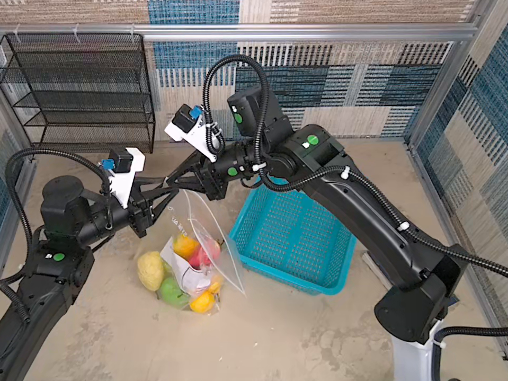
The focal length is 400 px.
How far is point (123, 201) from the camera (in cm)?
63.8
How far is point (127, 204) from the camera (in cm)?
63.8
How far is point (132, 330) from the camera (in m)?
0.867
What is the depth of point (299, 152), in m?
0.525
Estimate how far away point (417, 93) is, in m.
1.137
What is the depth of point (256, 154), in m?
0.552
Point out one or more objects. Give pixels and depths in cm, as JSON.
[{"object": "black wire mesh shelf", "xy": [61, 87], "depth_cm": 110.6}]
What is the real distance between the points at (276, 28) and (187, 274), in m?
0.620
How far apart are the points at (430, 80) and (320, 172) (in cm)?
80.0
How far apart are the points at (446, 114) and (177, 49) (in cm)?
75.4
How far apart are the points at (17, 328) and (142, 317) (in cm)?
44.3
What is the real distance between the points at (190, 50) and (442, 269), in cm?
76.0
